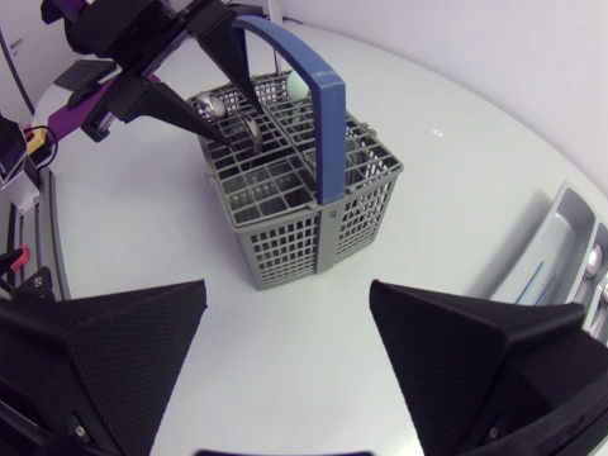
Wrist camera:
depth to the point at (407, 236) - 33.2cm
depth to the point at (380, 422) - 21.4cm
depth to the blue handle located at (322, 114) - 14.8cm
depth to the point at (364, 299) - 28.8cm
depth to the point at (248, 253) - 22.0cm
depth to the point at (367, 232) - 29.2cm
